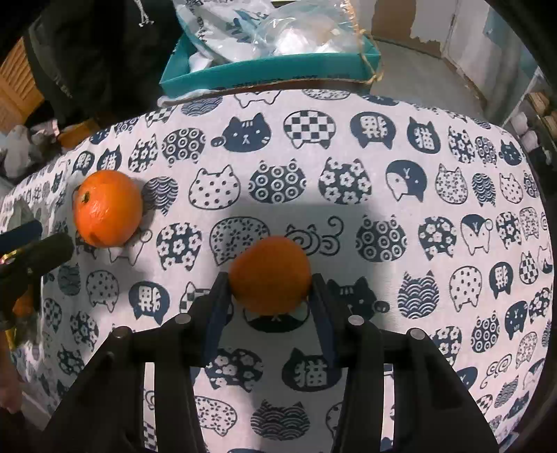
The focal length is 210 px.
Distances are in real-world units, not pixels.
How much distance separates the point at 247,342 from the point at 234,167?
0.410 ft

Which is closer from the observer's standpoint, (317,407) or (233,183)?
(317,407)

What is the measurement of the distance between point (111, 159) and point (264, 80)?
23.3cm

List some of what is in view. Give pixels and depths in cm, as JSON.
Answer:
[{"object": "white tablecloth", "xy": [383, 167], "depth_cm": 14.3}, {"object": "smaller mandarin", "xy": [270, 275], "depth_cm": 9.8}]

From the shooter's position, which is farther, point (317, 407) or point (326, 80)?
point (326, 80)

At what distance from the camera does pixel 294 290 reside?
9.8 centimetres

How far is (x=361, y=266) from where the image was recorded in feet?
0.435

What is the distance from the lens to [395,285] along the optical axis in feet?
0.407

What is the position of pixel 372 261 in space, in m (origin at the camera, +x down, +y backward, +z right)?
(0.024, -0.132, 0.070)

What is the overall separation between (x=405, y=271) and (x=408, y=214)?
43mm

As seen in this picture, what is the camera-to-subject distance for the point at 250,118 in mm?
159

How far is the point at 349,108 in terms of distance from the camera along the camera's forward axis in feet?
0.487

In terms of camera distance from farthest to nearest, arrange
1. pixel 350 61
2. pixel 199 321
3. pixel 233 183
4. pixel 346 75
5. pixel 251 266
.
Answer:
pixel 346 75 > pixel 350 61 > pixel 233 183 > pixel 251 266 > pixel 199 321

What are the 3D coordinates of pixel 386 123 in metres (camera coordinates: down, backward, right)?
(-0.083, -0.143, 0.096)

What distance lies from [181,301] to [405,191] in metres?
0.184

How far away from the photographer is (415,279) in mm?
123

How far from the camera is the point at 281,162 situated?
0.154m

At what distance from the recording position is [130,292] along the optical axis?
14.0 centimetres
